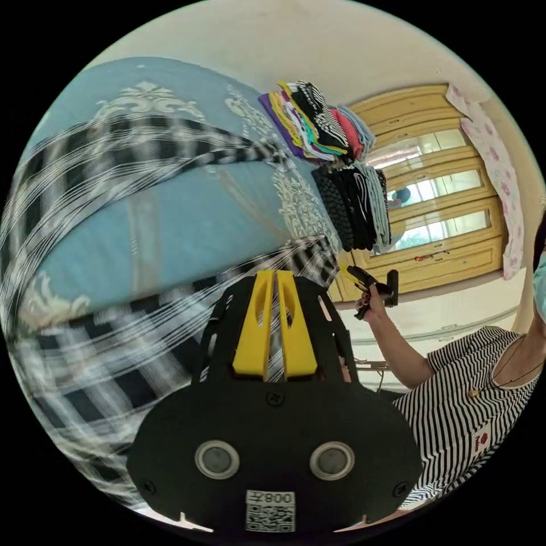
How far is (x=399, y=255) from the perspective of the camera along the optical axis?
4.523ft

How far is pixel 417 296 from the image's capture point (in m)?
1.39

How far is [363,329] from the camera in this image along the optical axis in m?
2.02

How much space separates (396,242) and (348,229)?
3.606ft

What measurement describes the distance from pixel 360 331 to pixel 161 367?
8.107 feet

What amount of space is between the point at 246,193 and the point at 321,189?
1.831 feet

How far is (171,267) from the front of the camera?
0.20 meters

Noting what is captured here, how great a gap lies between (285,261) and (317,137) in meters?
0.67

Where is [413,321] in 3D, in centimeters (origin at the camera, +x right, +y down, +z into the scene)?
(174.5, 55.8, 150.9)

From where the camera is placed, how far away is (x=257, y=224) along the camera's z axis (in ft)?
1.15

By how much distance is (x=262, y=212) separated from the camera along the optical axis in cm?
36.9

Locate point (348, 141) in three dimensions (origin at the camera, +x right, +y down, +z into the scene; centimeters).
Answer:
(50.5, -92.6, 77.8)

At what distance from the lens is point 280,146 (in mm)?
549

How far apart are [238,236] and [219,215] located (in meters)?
0.06

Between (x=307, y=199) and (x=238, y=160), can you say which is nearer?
(x=238, y=160)

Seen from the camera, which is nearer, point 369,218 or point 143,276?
point 143,276

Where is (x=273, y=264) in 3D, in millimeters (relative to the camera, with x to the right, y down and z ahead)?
(-2, -28, 333)

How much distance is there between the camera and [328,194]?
0.72m

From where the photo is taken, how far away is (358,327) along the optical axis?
2.06 metres

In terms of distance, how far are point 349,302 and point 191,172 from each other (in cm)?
213.2

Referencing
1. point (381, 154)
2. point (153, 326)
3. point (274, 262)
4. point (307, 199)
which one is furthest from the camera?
point (381, 154)

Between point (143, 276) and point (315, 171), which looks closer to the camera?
point (143, 276)

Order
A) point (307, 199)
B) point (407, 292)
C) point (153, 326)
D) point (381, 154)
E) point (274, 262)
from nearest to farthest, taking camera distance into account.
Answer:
point (153, 326), point (274, 262), point (307, 199), point (381, 154), point (407, 292)
